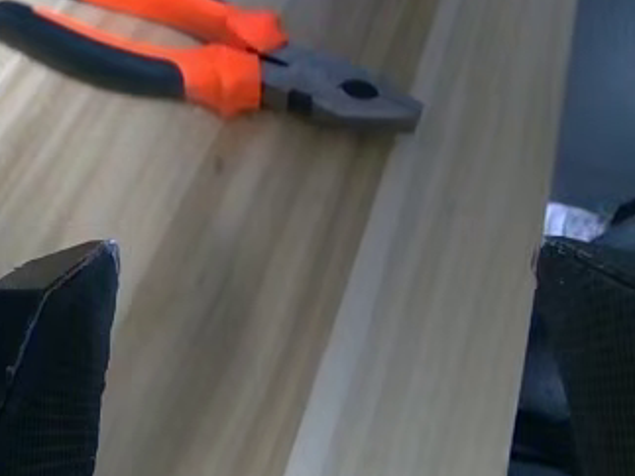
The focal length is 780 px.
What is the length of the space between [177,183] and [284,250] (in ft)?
0.139

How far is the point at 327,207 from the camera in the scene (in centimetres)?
25.3

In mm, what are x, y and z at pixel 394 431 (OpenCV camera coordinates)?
(20, 52, 213)

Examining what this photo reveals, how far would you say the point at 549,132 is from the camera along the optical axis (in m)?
0.284

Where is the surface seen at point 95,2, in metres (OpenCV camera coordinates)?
(-0.086, -0.091, 0.290)

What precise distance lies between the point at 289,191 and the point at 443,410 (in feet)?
0.276

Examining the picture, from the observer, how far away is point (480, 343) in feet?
0.759

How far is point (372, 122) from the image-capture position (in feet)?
0.845

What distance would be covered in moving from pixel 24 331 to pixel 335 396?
0.151 m

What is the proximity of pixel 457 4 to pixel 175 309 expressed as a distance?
18.0 centimetres

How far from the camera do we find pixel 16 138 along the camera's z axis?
254mm

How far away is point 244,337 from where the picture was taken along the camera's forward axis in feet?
0.730

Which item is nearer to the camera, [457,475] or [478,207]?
[457,475]

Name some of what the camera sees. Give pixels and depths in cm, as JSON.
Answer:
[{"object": "pliers", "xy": [197, 56], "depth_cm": 25.8}]

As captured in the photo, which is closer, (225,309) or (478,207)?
(225,309)

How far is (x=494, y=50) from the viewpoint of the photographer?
30.6 cm

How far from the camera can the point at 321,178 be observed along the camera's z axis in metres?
0.259

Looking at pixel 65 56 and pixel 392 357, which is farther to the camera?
pixel 65 56
